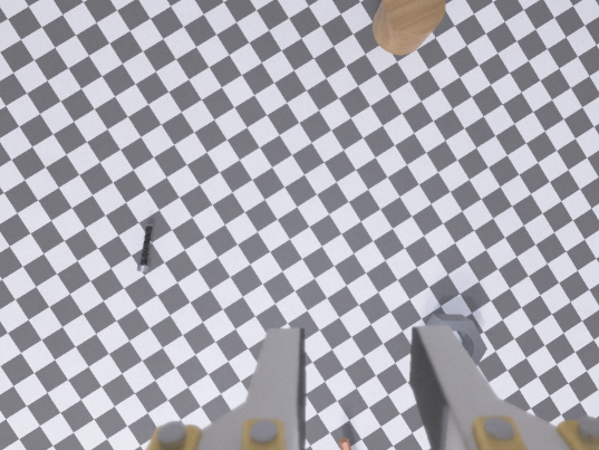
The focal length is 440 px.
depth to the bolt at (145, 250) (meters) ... 0.32
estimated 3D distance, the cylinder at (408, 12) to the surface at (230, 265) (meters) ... 0.21
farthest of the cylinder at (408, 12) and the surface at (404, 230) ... surface at (404, 230)
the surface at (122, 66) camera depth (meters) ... 0.32
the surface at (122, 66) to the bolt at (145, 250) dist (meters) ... 0.13
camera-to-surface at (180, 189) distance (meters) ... 0.32
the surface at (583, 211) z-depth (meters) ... 0.33
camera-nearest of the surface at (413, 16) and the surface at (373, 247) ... surface at (413, 16)
